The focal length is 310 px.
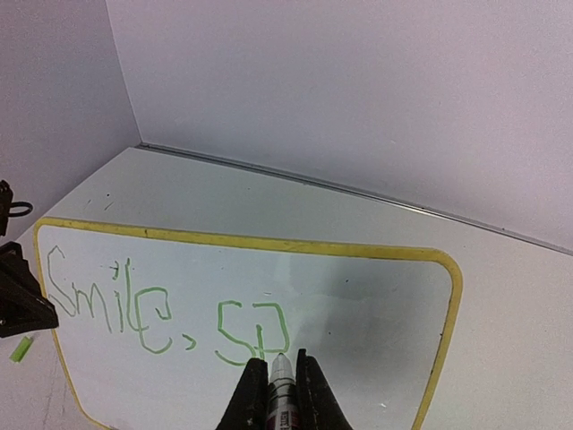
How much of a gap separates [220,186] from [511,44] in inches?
20.18

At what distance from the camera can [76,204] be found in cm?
54.2

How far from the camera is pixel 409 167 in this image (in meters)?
0.465

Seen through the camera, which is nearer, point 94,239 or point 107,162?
point 94,239

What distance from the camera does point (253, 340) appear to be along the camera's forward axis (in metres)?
0.168

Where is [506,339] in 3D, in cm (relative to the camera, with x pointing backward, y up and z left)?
(-28.1, -14.8, -27.0)

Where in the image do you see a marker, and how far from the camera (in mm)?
[280, 399], 72 mm

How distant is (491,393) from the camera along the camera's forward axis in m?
0.238

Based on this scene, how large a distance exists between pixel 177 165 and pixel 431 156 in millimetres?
487

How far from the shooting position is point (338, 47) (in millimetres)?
394

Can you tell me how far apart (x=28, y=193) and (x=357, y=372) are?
0.668 meters

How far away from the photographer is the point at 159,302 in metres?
0.176

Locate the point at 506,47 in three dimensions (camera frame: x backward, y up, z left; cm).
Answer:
(-27.9, 21.3, -28.7)

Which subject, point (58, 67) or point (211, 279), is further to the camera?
point (58, 67)

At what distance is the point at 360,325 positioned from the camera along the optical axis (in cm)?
15.6

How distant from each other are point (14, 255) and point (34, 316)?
0.074 m

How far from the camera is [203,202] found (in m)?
0.516

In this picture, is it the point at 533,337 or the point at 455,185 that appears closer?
the point at 533,337
